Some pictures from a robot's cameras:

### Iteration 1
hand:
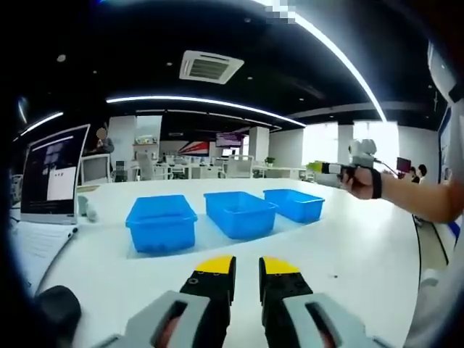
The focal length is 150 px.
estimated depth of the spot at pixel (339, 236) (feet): 0.9
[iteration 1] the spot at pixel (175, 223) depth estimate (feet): 0.7

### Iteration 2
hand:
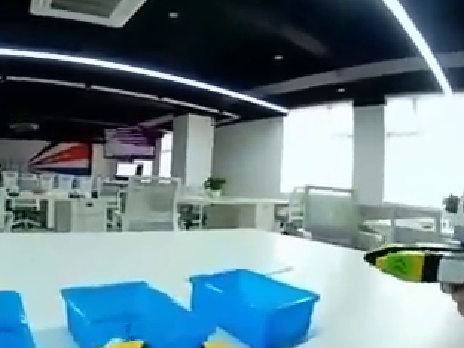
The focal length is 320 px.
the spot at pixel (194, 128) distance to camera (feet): 17.1
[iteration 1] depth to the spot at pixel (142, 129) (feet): 10.2

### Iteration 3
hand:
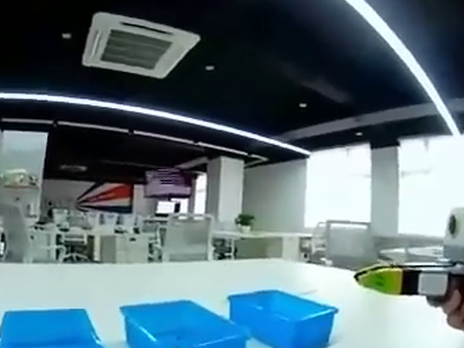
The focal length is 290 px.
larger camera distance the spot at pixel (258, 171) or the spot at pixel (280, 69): spot at pixel (258, 171)
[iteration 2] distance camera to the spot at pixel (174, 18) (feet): 9.3
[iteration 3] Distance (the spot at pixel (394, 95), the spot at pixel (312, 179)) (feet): 8.5
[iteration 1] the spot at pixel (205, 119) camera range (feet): 15.8
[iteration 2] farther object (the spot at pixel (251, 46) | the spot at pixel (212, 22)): spot at pixel (251, 46)
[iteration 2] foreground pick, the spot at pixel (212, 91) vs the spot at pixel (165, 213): spot at pixel (165, 213)
